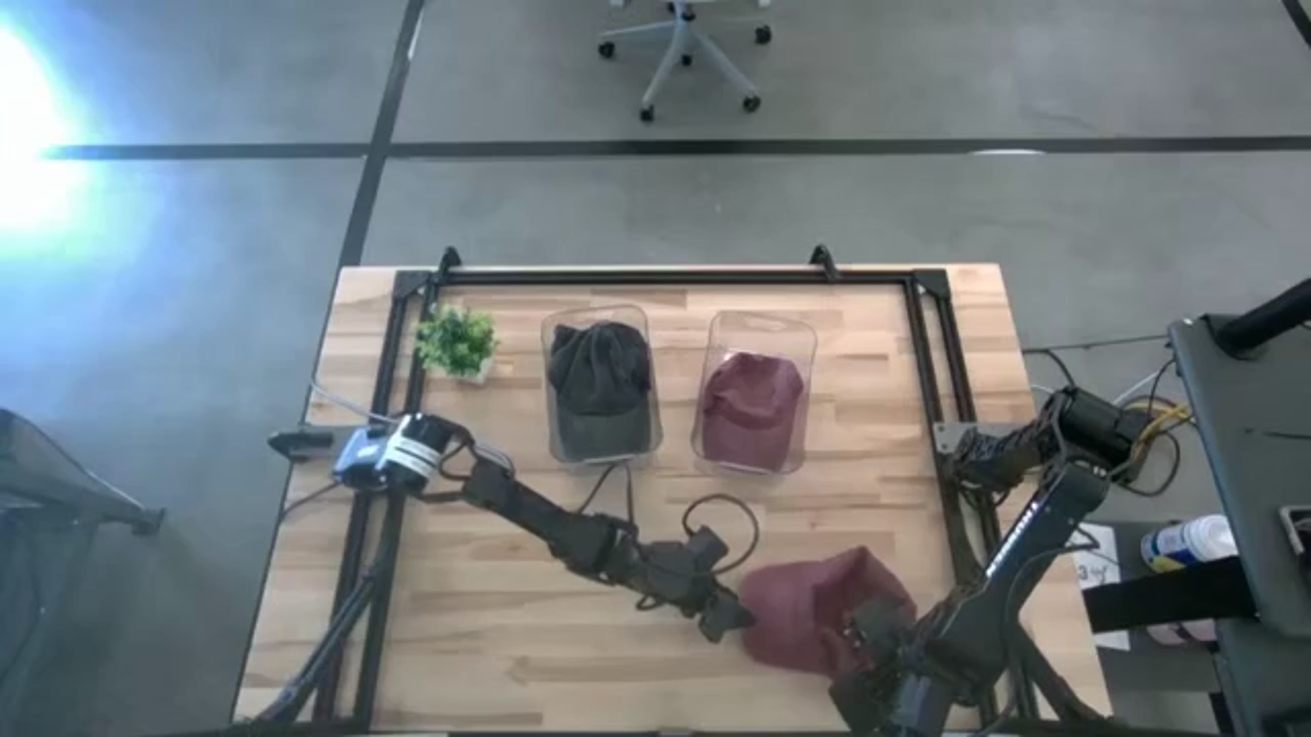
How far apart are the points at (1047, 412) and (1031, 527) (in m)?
0.127
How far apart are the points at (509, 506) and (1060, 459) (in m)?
0.565
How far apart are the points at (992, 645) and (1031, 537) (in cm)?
11.3
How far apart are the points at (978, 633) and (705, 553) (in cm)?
32.5
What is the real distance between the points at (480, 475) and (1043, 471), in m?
0.579
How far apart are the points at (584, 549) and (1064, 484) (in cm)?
51.9
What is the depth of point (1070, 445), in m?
0.673
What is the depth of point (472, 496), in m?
0.695
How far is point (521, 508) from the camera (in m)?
0.737
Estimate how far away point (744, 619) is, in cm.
84.9
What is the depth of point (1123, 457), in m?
0.649
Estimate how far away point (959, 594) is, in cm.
66.6
